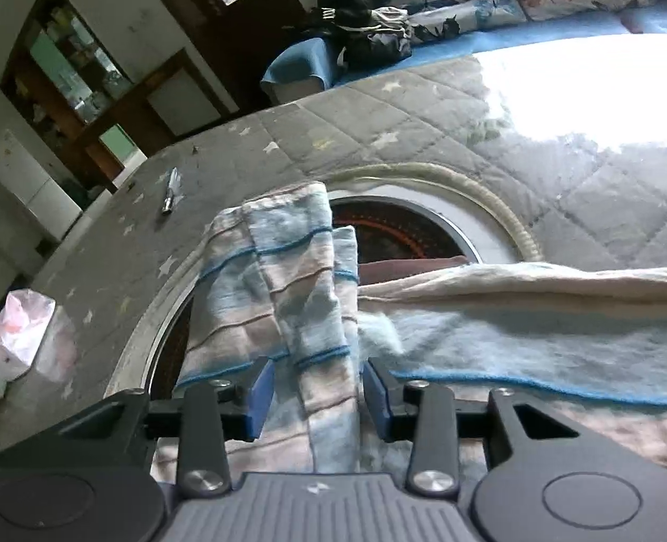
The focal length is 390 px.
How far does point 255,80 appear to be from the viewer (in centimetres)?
256.6

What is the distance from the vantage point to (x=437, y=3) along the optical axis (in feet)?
4.307

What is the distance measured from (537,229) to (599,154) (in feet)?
0.255

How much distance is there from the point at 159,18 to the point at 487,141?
9.131 feet

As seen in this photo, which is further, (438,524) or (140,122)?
(140,122)

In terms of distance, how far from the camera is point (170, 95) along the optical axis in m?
2.641

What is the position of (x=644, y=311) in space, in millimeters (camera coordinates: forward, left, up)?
(116, -121, -15)

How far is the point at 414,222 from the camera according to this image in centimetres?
24.2

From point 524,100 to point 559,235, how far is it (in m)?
0.151

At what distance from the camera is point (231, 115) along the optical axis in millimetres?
2663

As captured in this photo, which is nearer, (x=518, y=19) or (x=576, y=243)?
(x=576, y=243)

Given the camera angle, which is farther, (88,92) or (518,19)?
(88,92)

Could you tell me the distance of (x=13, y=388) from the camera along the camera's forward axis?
0.390 meters

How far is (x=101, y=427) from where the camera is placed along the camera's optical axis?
0.235 feet

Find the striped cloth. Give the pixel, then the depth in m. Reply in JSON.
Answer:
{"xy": [529, 339], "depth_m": 0.142}

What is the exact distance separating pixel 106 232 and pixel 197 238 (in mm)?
302

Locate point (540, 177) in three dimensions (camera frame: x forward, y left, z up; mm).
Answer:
(210, -126, 56)

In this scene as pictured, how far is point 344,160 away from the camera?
12.86 inches
